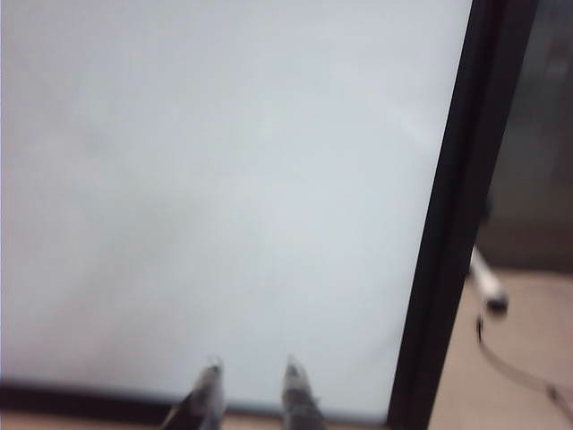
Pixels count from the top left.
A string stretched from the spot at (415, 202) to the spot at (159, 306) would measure 252mm.
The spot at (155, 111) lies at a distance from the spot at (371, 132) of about 167mm.
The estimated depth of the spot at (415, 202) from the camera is 329mm.
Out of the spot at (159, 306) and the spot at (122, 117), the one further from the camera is the spot at (159, 306).
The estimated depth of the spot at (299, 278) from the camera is 364mm.
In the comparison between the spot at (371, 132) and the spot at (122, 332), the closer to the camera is the spot at (371, 132).
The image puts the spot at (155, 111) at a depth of 316mm.
